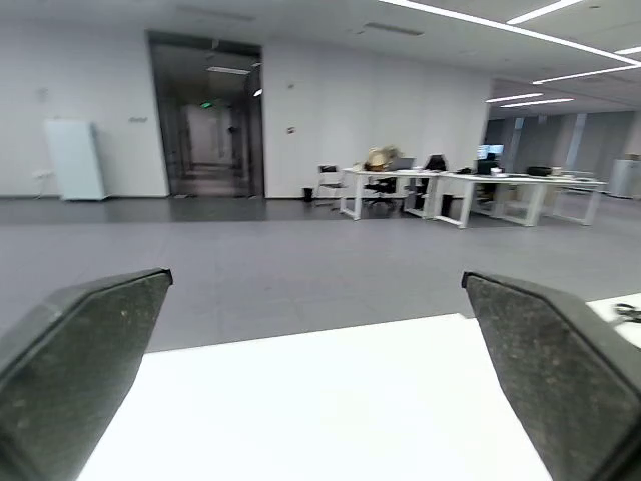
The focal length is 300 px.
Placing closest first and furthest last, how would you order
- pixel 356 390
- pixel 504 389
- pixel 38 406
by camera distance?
1. pixel 38 406
2. pixel 504 389
3. pixel 356 390

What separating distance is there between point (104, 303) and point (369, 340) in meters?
0.426

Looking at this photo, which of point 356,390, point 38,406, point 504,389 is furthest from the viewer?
point 356,390

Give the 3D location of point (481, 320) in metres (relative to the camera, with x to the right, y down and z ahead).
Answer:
(0.047, 0.018, 0.089)

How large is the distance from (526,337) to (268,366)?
367 millimetres

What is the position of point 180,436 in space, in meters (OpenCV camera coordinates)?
(-0.134, 0.174, 0.298)

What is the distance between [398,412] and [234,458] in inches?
6.90

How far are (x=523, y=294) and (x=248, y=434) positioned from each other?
310 mm

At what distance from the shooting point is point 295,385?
0.367 m

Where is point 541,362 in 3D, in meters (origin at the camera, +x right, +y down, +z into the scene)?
(0.047, 0.022, 0.065)

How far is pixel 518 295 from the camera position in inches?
2.86

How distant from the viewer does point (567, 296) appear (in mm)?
65

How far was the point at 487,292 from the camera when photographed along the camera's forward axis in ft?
0.278

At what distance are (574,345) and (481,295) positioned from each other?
0.106ft

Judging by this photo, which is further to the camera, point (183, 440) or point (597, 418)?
point (183, 440)

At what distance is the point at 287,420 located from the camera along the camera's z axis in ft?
1.056

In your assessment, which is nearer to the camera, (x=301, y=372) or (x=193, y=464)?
(x=193, y=464)

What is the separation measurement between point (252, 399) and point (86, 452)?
0.310m

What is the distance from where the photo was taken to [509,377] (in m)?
0.076

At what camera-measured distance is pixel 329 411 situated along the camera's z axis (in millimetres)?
335

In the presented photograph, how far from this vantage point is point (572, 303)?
63 mm

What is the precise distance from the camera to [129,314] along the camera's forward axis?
3.04 inches

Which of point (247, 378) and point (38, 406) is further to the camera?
point (247, 378)
